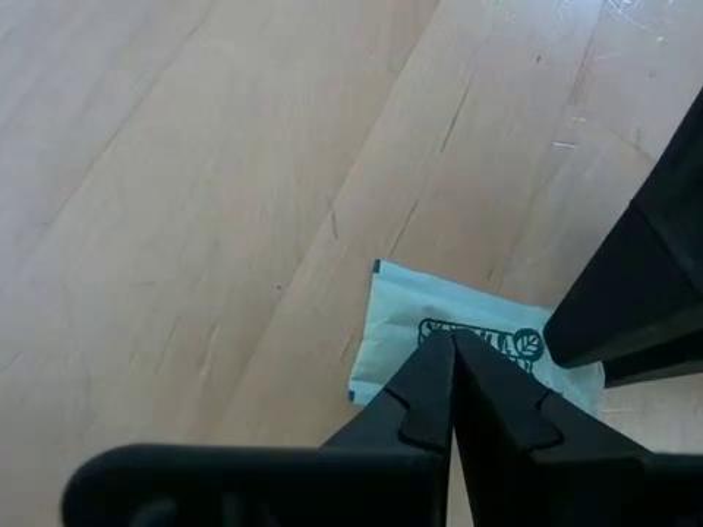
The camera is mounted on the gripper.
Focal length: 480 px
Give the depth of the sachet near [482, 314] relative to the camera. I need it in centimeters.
Roughly 10.9 cm.
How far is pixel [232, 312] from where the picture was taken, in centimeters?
Looks like 9.5 cm.
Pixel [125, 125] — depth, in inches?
The depth is 3.9 in.
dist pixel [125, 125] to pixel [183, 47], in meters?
roughly 0.022 m
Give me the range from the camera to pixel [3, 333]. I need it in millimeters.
About 89 mm from the camera.
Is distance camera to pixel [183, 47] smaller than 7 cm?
No.
